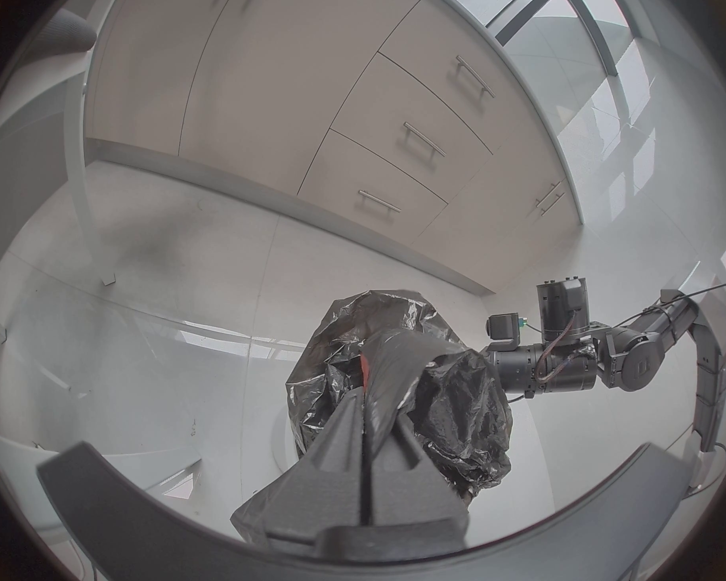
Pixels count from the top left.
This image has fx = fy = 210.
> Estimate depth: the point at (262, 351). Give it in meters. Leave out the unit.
0.380
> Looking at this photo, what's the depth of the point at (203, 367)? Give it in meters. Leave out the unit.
0.295
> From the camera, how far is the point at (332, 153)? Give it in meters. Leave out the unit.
0.485
